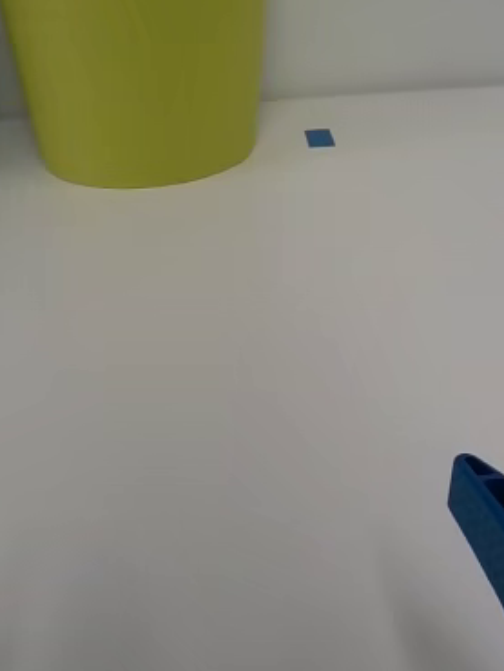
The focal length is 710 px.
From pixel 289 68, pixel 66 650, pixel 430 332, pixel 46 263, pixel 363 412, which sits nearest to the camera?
pixel 66 650

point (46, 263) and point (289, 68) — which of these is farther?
point (289, 68)

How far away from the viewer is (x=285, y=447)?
0.847 ft

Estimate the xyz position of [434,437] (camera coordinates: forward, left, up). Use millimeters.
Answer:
(261, -64, -36)

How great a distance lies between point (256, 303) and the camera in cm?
33.6

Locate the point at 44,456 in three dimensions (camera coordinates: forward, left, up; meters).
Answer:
(0.254, 0.075, -0.043)

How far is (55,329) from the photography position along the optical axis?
1.055 feet

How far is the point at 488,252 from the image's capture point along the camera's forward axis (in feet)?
1.216

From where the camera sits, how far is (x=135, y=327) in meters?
0.322

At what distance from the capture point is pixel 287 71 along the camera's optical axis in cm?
59.7

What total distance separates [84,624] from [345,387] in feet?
0.434

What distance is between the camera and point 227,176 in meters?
0.465

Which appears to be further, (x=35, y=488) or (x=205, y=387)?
(x=205, y=387)

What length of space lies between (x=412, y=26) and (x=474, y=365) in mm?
397

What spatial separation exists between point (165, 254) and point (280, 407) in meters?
0.136

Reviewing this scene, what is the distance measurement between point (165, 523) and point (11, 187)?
31.3 centimetres

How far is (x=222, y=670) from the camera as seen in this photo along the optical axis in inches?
7.51

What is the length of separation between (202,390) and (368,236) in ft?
0.506

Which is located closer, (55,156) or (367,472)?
(367,472)

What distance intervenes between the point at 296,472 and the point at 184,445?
0.136 feet

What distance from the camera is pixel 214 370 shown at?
0.294 m

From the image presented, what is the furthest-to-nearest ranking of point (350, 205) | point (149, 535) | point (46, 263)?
point (350, 205) → point (46, 263) → point (149, 535)

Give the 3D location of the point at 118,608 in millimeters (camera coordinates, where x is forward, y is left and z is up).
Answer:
(205, 38, -77)
